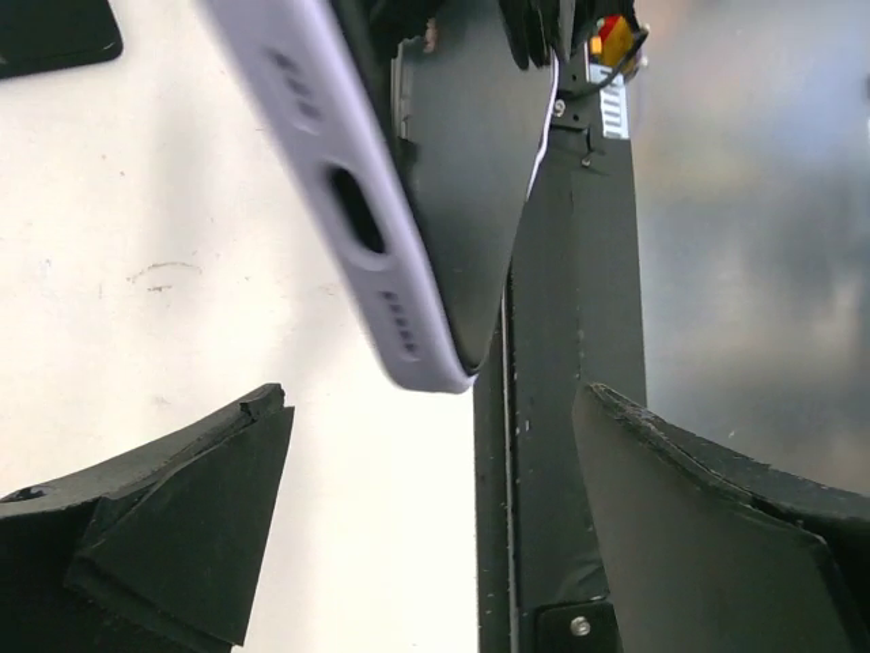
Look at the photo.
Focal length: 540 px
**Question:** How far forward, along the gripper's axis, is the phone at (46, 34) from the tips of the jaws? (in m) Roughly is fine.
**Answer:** approx. 0.30 meters

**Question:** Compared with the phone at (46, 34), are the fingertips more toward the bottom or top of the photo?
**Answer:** bottom

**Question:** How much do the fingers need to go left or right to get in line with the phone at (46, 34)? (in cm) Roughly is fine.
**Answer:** left by 27 centimeters

